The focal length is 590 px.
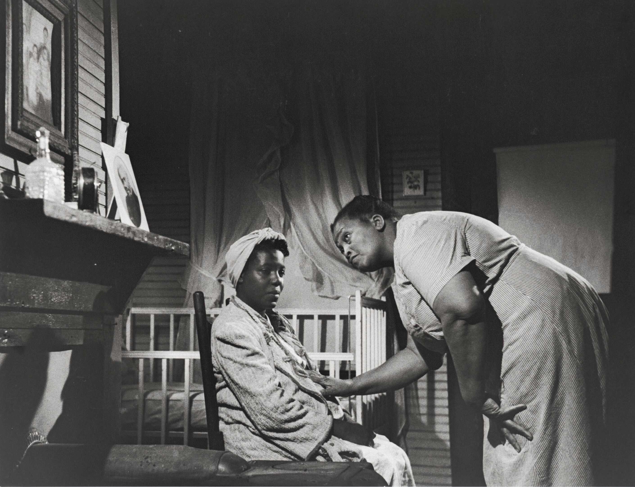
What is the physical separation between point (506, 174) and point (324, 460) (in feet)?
8.34

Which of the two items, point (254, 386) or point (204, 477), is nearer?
point (204, 477)

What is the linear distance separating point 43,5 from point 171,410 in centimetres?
247

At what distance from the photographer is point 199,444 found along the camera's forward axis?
3699mm

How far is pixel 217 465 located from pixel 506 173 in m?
3.08

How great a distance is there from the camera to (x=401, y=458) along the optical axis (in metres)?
2.41

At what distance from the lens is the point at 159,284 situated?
4637mm

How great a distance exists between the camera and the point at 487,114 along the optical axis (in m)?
4.14

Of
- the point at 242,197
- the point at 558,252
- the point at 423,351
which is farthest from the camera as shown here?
the point at 242,197

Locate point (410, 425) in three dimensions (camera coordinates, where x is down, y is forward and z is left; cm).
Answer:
(129, 414, -66)

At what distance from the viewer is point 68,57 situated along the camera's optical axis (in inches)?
86.0

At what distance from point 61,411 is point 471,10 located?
12.1 ft

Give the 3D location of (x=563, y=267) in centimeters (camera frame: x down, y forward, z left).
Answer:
(8, 196, -83)

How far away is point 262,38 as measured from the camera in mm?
4512

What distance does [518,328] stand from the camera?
189 cm

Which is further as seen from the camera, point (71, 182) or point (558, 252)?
point (558, 252)

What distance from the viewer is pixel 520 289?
1.91 m

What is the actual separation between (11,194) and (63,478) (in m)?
0.84

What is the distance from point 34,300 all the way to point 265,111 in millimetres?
2921

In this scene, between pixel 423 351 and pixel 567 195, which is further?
pixel 567 195

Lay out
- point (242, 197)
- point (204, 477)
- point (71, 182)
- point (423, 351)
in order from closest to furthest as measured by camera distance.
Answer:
point (204, 477), point (71, 182), point (423, 351), point (242, 197)

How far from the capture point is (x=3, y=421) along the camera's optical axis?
178 cm

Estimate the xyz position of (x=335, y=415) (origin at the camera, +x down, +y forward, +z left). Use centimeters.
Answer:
(75, 254, -8)
